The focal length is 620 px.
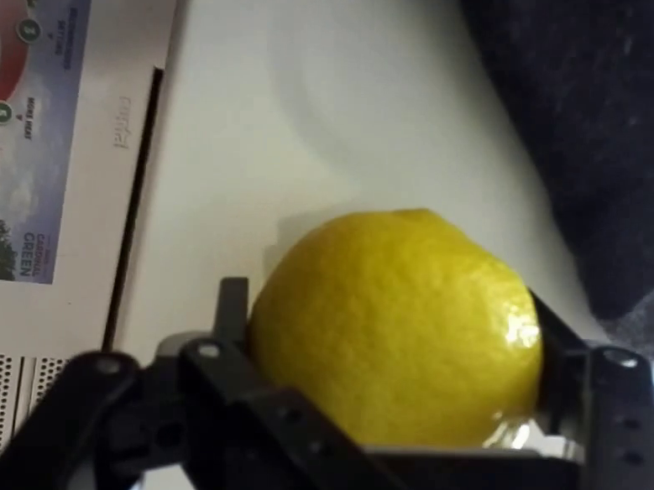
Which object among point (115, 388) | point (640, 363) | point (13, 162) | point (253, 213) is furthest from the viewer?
point (13, 162)

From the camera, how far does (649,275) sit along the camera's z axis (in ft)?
0.651

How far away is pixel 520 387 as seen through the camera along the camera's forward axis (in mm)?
134

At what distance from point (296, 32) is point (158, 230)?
63 mm

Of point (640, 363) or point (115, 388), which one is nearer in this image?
point (115, 388)

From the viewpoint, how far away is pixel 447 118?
0.577 ft

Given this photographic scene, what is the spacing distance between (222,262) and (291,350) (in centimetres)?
4.9

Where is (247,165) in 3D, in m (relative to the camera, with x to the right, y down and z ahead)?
(-0.021, -0.021, 0.163)

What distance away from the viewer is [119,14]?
29.1 cm

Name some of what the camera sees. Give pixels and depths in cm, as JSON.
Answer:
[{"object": "yellow lemon", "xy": [401, 338], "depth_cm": 12.8}]

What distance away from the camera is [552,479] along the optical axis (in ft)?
0.315

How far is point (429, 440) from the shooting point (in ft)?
0.421

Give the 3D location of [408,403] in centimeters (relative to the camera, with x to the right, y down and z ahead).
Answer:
(1.6, 3.2, 12.7)

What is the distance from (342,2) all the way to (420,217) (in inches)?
2.23

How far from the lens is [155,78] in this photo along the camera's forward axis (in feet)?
1.013

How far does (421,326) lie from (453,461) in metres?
0.035

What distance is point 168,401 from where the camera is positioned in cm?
11.1

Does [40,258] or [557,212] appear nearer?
[557,212]
